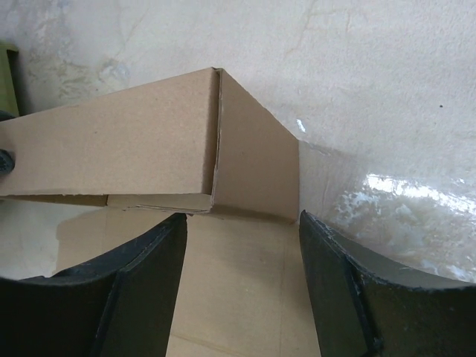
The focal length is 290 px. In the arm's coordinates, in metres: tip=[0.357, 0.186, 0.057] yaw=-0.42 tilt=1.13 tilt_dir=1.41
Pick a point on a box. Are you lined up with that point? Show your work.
Box: pixel (186, 143)
Spot straight below the gripper: (274, 222)
Gap right in the image ≈ 0.007 m, after correcting for the viewing angle (in raw pixels, the point is left of the landing spot)
Gap up in the image ≈ 0.023 m
Image right, in the arm's axes = (cos(yaw), sin(yaw)) = (cos(-0.42), sin(-0.42)) = (0.913, -0.408)
Image up, in the arm's axes = (-sin(yaw), cos(yaw)) = (0.408, 0.913)
Move = gap right × image right + gap up × image up = 0.007 × (0.913, -0.408) + 0.023 × (0.408, 0.913) = (0.016, 0.018) m
Goal = tip + move = (0.357, 0.186) + (0.016, 0.018) = (0.373, 0.204) m
Distance to move = √(0.016² + 0.018²) = 0.024 m
Lined up (within 0.02 m)? 0.024 ≥ 0.02, so no
